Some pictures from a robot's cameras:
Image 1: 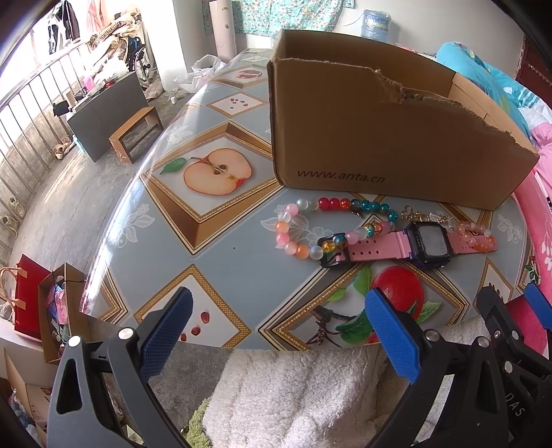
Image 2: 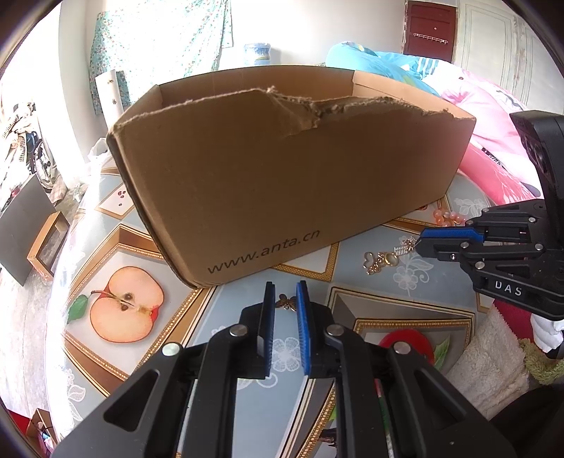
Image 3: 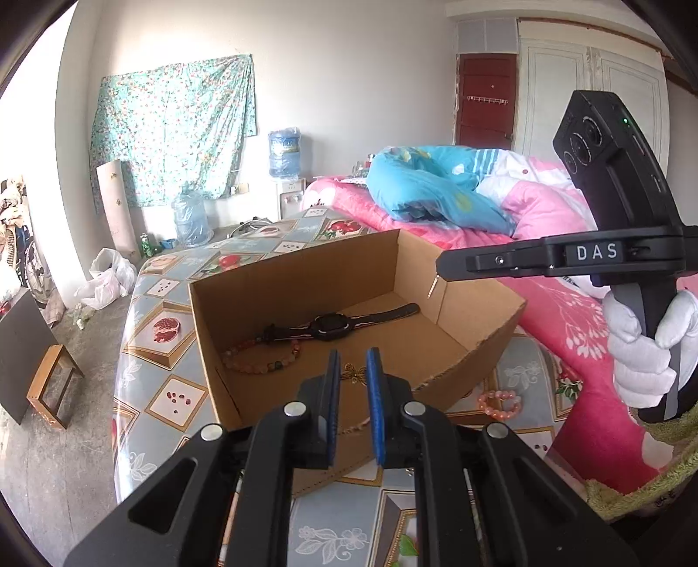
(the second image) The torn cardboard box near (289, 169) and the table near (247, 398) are twelve centimetres apart.
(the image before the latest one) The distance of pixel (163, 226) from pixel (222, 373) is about seven centimetres.
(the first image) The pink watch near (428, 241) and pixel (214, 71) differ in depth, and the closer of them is the pink watch near (428, 241).
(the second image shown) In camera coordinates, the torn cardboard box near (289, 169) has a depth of nine centimetres.
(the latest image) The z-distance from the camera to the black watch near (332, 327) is thirty-five centimetres.
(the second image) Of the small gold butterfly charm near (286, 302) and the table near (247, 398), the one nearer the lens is the table.
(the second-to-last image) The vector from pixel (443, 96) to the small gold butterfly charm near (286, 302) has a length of seventy-four centimetres.
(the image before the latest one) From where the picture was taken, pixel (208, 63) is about one hundred forty-one centimetres away.
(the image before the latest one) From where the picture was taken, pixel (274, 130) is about eight centimetres away.
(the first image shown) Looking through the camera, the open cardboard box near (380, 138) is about thirteen centimetres away.
